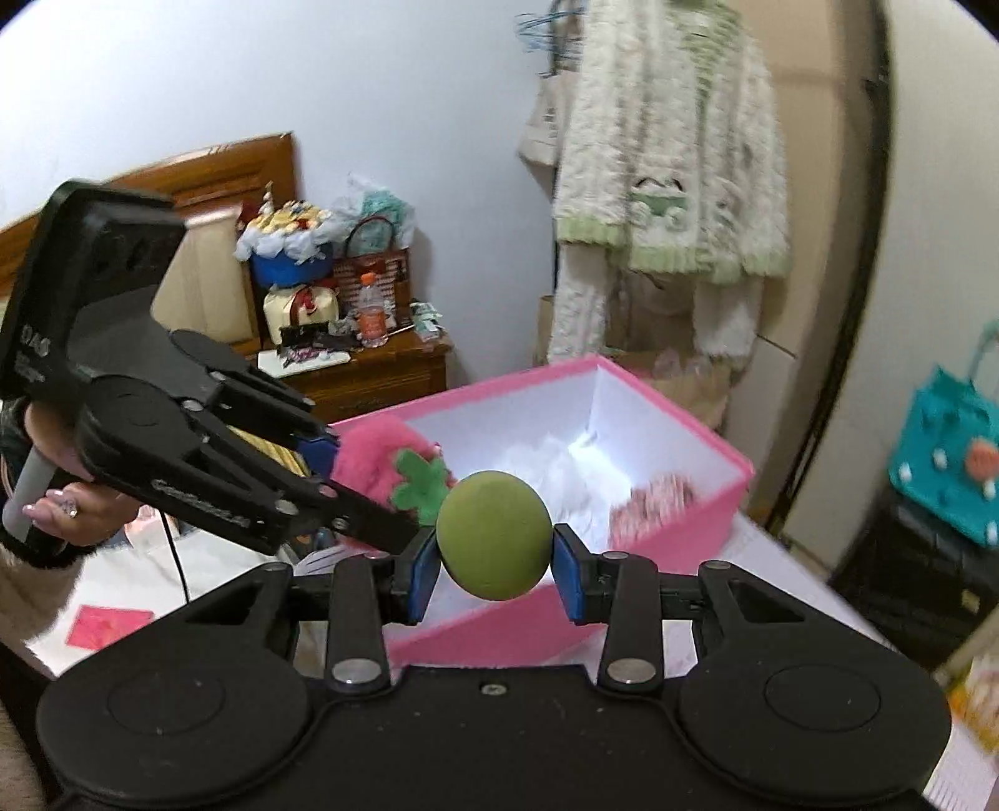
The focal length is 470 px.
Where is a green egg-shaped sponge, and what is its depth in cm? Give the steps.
Location: (494, 524)
Edge pixels: (437, 535), (551, 535)
Size in the image = 551 - 437 = 114 px
Physical size ≈ 3.3 cm
Depth = focal length × physical size / size in the image = 470 × 3.3 / 114 = 13.6 cm
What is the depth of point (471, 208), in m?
1.29
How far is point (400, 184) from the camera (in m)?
1.17
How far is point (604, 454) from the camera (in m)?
0.48
